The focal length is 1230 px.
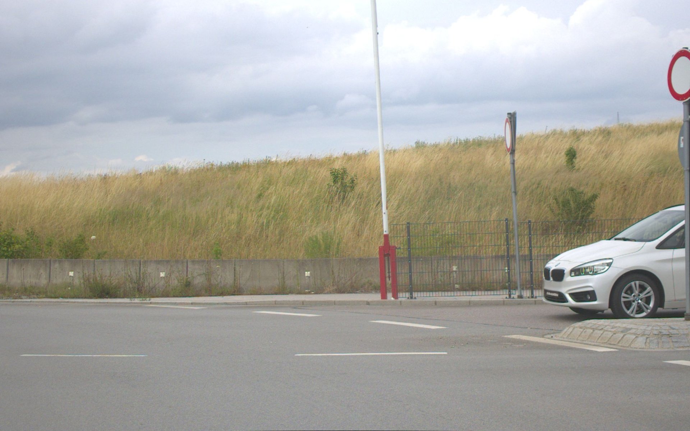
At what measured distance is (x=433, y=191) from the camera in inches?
1234

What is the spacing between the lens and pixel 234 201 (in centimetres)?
3203

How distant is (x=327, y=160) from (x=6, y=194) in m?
9.84

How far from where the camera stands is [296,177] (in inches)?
1405

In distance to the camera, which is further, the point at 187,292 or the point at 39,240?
the point at 39,240

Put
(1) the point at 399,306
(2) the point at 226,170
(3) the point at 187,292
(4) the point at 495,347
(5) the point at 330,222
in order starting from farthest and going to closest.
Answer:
(2) the point at 226,170 → (5) the point at 330,222 → (3) the point at 187,292 → (1) the point at 399,306 → (4) the point at 495,347

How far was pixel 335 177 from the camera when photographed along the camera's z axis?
3689 cm

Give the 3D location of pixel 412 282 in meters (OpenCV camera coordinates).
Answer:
(1.41, 1.45, 24.98)

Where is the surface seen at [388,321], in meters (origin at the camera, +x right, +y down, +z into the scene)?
(0.66, 1.59, 17.87)

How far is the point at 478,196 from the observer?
33.4 meters

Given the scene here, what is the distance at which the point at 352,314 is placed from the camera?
19.2m

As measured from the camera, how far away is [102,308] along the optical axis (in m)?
22.3

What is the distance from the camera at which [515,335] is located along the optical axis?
15.3 metres

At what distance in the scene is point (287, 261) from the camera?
1098 inches

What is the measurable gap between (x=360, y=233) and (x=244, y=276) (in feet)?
14.7

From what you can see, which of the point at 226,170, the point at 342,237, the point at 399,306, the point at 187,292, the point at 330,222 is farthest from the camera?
the point at 226,170

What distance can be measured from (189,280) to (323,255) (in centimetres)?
308

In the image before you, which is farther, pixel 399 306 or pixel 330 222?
pixel 330 222

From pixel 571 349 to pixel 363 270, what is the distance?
11.8 metres

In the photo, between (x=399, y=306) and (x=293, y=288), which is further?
(x=293, y=288)

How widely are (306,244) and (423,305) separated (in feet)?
29.4

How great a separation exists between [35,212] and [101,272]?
7.90 meters

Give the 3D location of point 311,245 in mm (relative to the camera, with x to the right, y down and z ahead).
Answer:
(-724, 793, 28614)
